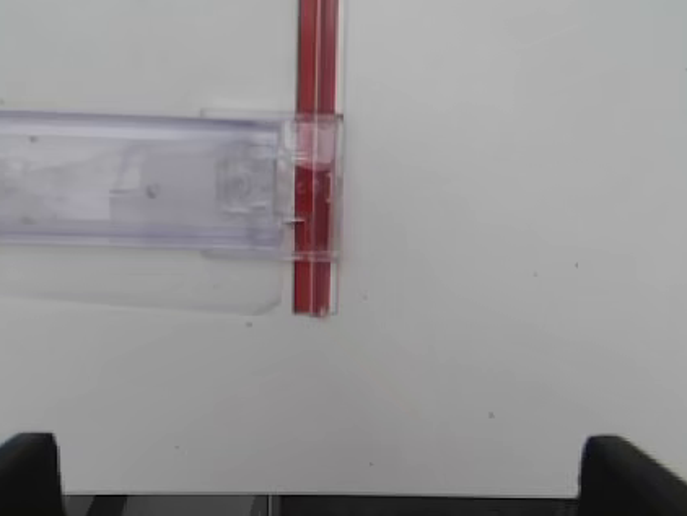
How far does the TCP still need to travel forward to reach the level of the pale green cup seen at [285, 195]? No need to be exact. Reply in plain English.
There isn't a pale green cup in this view.
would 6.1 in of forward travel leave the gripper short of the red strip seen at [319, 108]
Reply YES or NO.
NO.
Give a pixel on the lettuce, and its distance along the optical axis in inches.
I don't see any lettuce in this image.
